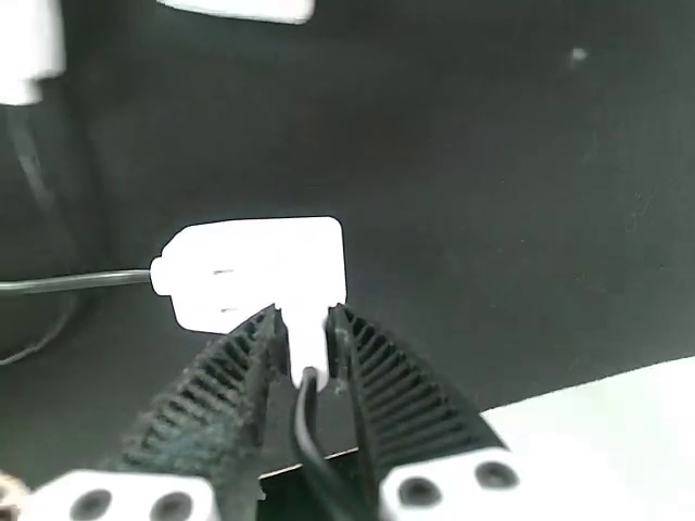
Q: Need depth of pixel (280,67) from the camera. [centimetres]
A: 18.4
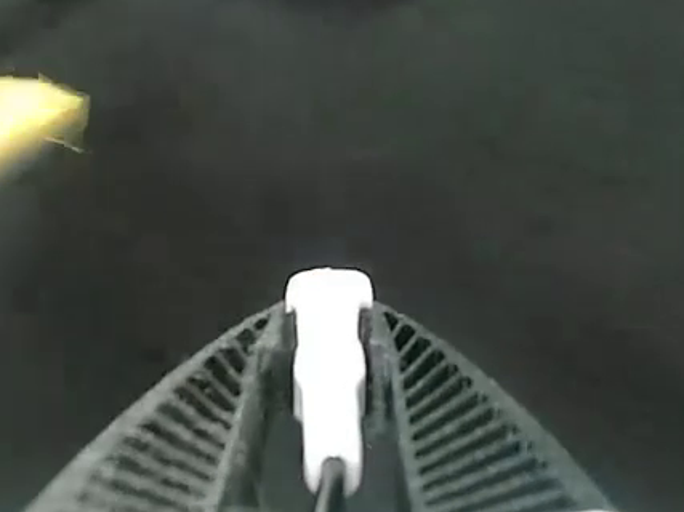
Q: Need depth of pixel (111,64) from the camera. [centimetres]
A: 22.9
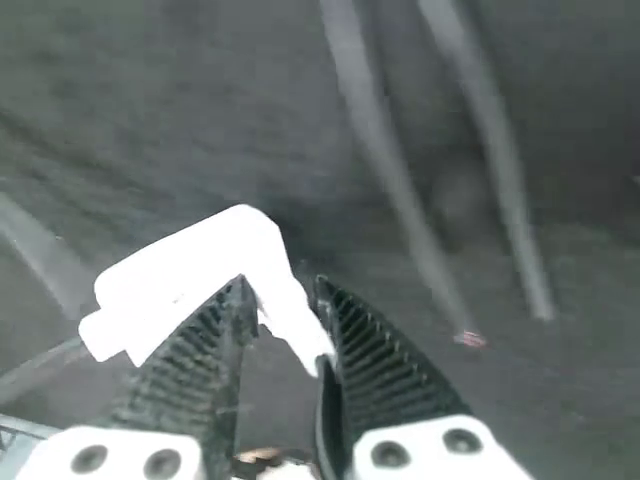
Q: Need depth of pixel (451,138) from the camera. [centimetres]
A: 10.3
